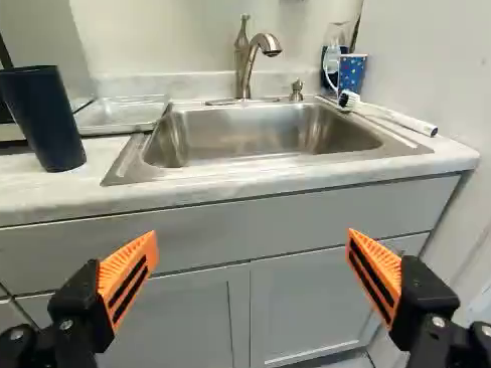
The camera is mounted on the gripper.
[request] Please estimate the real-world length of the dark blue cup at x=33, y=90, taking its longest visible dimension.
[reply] 16.9 centimeters.
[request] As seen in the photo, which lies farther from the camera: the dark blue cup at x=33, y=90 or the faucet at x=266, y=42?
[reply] The faucet.
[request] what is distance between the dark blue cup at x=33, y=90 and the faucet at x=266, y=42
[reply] 48.7 centimeters.
